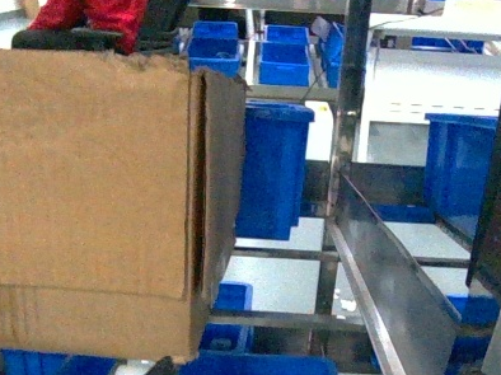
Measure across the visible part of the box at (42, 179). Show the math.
Real span ~ 18.8 cm
Edge pixels: (32, 348), (51, 52)
Span in pixels = sqrt((51 - 32)**2 + (348 - 52)**2) = 297 px
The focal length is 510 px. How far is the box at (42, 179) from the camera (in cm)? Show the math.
Depth = focal length * real span / span in pixels = 510 * 18.8 / 297 = 32.3 cm
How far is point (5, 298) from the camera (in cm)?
32.7
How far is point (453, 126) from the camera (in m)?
0.824
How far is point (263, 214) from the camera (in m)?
0.690
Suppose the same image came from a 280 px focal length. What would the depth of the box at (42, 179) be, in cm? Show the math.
Depth = focal length * real span / span in pixels = 280 * 18.8 / 297 = 17.7 cm
